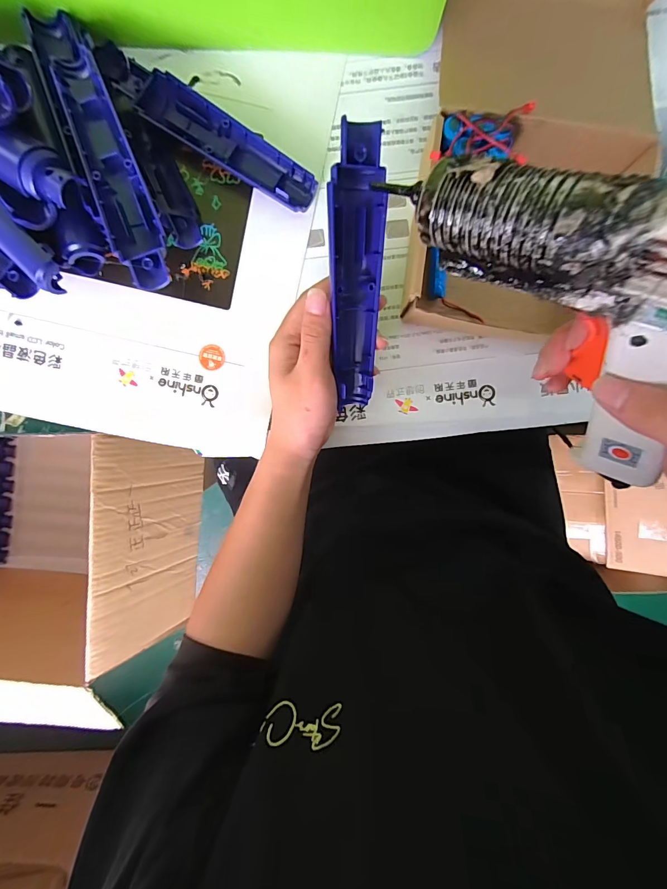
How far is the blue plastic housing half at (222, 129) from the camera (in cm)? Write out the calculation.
Opposite edges: (111, 72), (313, 200)
True size ≈ 19.5 cm
Size in the image = √((313 − 111)² + (200 − 72)²) = 239 px
Focal length ≈ 370 px
Distance from the camera = focal length × true size ÷ size in the image = 370 × 19.5 ÷ 239 = 30.2 cm
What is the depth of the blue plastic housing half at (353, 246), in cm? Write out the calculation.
Opposite edges: (355, 121), (364, 405)
True size ≈ 18.6 cm
Size in the image = √((364 − 355)² + (405 − 121)²) = 284 px
Distance from the camera = focal length × true size ÷ size in the image = 370 × 18.6 ÷ 284 = 24.2 cm
